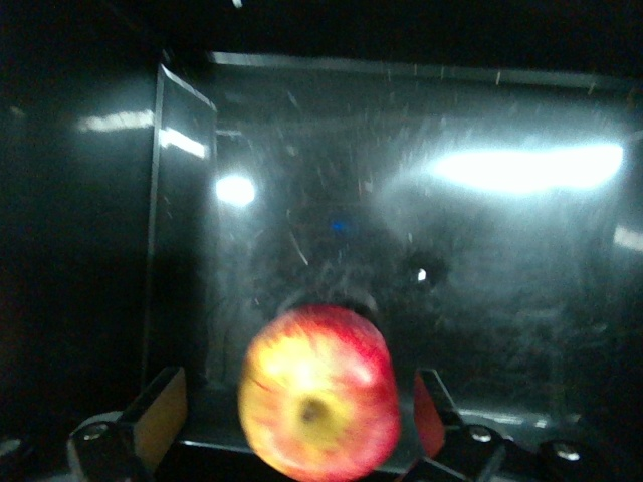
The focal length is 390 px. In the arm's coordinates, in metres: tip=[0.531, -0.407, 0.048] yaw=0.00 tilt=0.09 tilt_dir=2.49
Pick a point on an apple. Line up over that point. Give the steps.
Apple: pixel (318, 392)
Where the gripper would land: (300, 392)
Gap right in the picture ≈ 0.010 m
Gap up in the picture ≈ 0.008 m
Picture right, in the arm's axes = (cos(yaw), sin(yaw)) = (cos(0.00), sin(0.00)) = (1.000, 0.000)
Picture up, in the arm's axes = (-sin(yaw), cos(yaw)) = (0.000, 1.000)
Move = gap right × picture right + gap up × picture up = 0.010 × (1.000, 0.000) + 0.008 × (0.000, 1.000) = (0.010, 0.008) m
Goal = tip + move = (0.531, -0.407) + (0.010, 0.008) = (0.541, -0.399) m
Distance to move = √(0.010² + 0.008²) = 0.013 m
Lined up before the move (within 0.02 m)? 0.013 < 0.02, so yes
